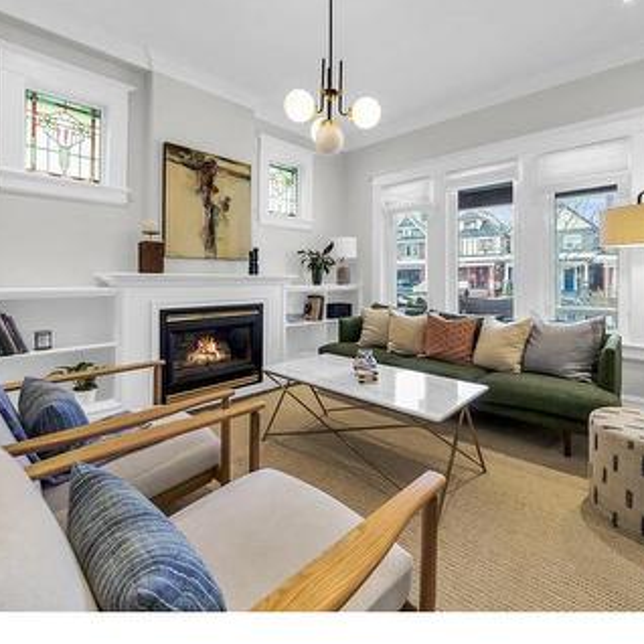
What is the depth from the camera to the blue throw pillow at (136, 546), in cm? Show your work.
Edge pixels: (80, 465), (171, 611)
Actual span across the line of sight: about 28.1 cm
Span in pixels = sqrt((171 - 80)^2 + (611 - 465)^2) = 172 px
Focal length: about 390 px
Depth = focal length * actual span / span in pixels = 390 * 28.1 / 172 = 63.7 cm
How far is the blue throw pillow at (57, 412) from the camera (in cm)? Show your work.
Edge pixels: (41, 378), (41, 458)
Actual span across the line of sight: about 29.1 cm
Span in pixels = 458 - 378 = 80 px
Depth = focal length * actual span / span in pixels = 390 * 29.1 / 80 = 141.9 cm
